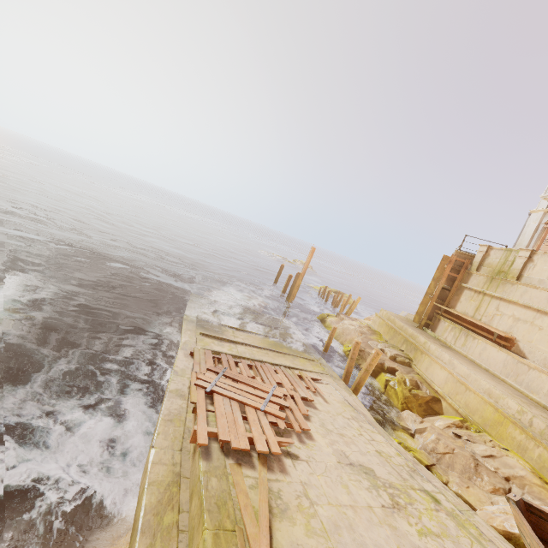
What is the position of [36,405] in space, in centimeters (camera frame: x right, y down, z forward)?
(-584, 323, 674)

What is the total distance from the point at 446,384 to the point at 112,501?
12258 mm

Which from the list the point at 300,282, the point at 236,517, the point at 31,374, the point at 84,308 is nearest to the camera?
the point at 236,517

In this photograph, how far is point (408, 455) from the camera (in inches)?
298

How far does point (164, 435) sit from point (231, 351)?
17.9 ft

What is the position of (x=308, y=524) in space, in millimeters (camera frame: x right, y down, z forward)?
(549, 3967, 4340)

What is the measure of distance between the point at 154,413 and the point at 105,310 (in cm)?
724

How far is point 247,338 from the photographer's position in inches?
523

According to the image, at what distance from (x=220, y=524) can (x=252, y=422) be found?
96.1 inches

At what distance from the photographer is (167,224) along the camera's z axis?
167 feet

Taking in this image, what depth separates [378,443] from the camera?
7.67m

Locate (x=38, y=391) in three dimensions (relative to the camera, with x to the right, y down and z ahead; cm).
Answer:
(-613, 306, 712)

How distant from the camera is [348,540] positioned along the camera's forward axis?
167 inches

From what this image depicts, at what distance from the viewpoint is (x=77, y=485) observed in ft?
18.0

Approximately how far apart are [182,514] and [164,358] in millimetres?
6415

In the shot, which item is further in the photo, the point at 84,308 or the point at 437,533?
the point at 84,308

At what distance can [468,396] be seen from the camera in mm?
10539

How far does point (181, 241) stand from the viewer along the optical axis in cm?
3878

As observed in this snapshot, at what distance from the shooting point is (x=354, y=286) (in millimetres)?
67375

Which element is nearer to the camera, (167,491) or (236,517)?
(236,517)

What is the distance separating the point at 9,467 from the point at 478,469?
447 inches

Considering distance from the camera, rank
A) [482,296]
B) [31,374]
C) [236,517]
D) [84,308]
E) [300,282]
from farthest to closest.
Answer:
1. [300,282]
2. [482,296]
3. [84,308]
4. [31,374]
5. [236,517]

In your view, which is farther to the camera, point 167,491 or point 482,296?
point 482,296
